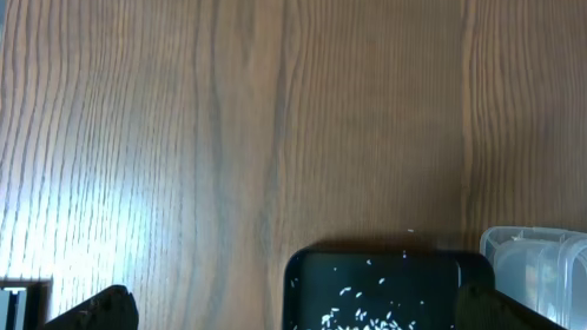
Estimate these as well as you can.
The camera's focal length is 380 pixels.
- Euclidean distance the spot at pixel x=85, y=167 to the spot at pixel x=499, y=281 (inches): 16.2
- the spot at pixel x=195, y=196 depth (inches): 14.1
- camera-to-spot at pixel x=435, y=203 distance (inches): 15.1
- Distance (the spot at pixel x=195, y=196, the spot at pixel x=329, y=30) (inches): 8.4
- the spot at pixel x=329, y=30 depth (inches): 15.5
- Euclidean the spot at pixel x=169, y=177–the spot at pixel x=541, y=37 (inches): 16.7
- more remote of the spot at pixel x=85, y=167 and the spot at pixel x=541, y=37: spot at pixel x=541, y=37
